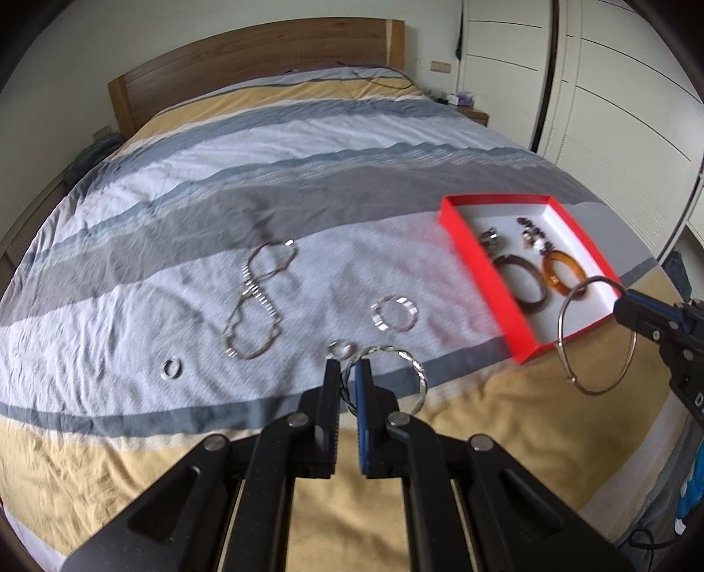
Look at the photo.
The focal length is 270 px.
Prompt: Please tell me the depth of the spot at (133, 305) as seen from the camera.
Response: About 9.7 inches from the camera.

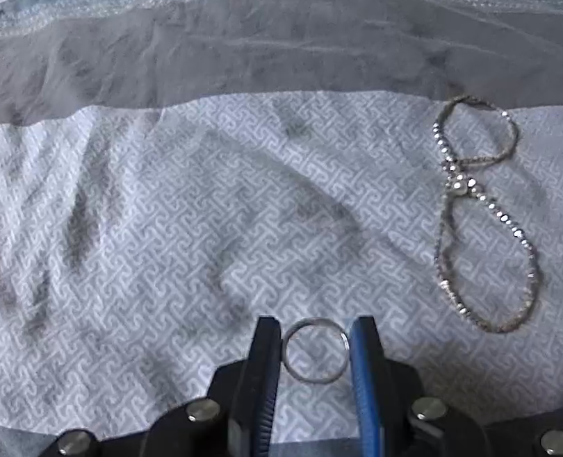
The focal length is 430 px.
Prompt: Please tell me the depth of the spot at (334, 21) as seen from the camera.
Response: About 11.1 inches from the camera.

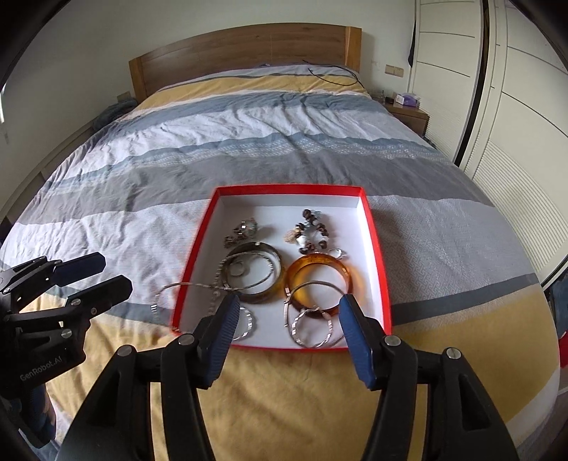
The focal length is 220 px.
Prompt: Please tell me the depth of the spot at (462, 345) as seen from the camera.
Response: About 6.6 inches from the camera.

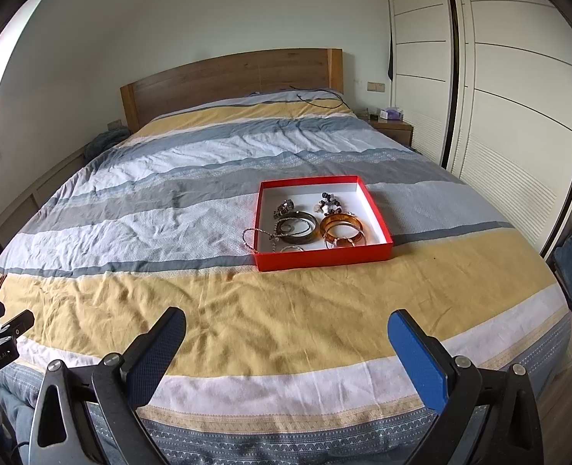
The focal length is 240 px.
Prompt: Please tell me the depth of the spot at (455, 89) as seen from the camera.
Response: About 39.2 inches from the camera.

